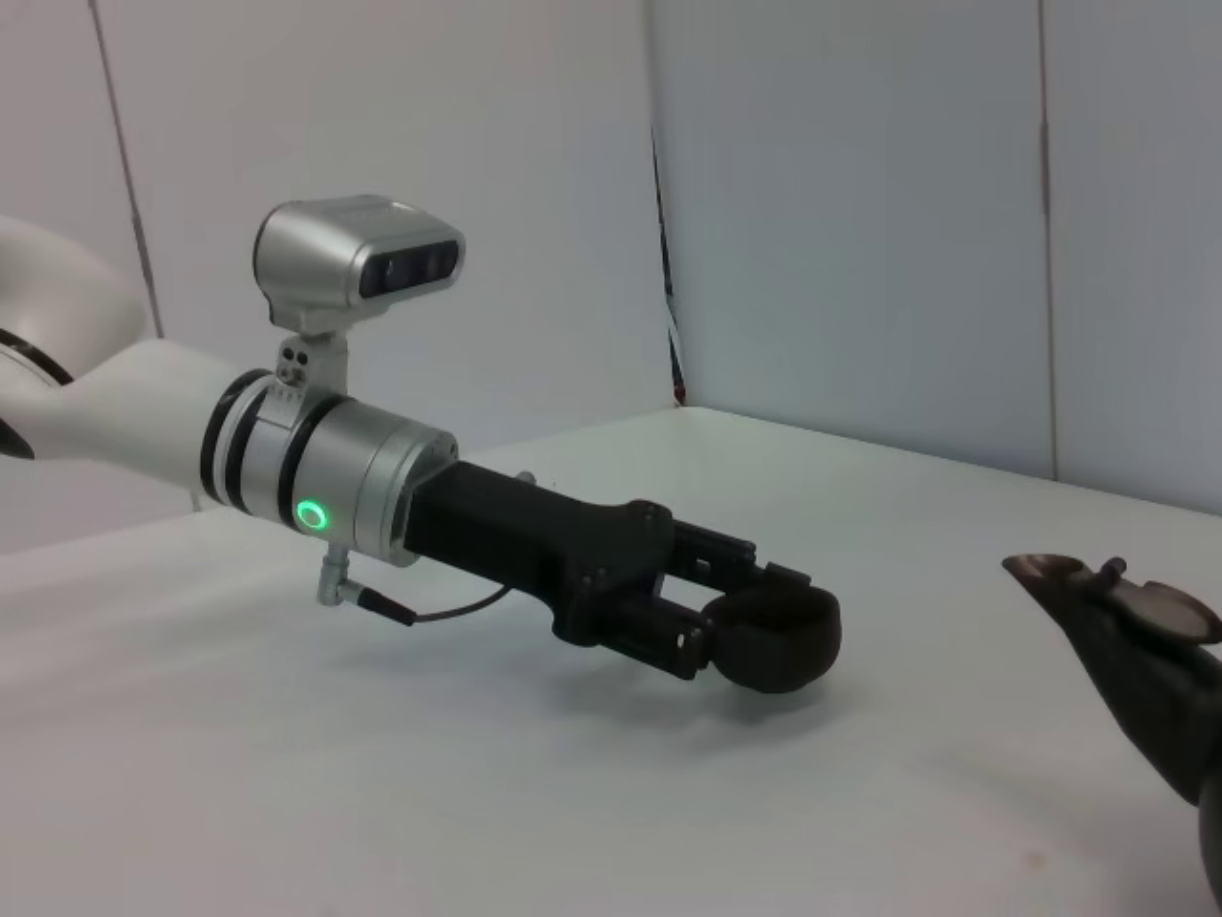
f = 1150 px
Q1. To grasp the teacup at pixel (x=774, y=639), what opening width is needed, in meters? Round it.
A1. About 0.05 m.

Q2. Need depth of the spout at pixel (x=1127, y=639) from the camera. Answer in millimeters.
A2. About 294 mm.

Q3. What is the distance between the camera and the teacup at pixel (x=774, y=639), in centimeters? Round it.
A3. About 41 cm.

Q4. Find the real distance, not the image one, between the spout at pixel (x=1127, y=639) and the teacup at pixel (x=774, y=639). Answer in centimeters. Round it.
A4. About 14 cm.

